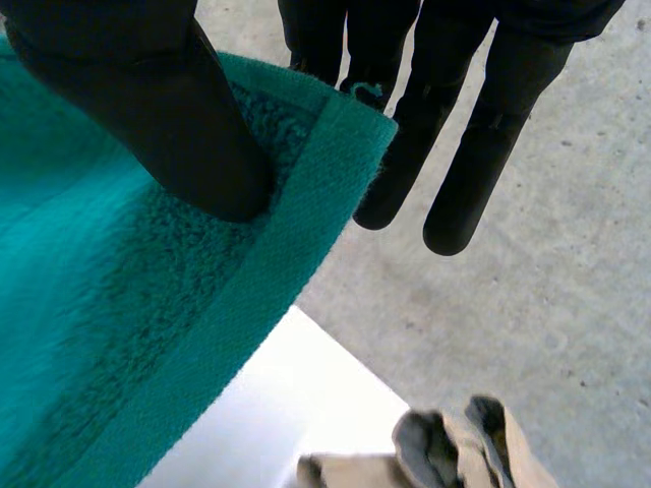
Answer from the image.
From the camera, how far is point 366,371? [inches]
26.0 inches
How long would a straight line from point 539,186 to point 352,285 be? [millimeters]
310 millimeters
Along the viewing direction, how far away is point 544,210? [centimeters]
54.9 centimeters
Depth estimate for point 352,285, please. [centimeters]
65.9 centimeters
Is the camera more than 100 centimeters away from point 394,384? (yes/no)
No
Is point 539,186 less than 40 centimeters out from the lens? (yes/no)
No
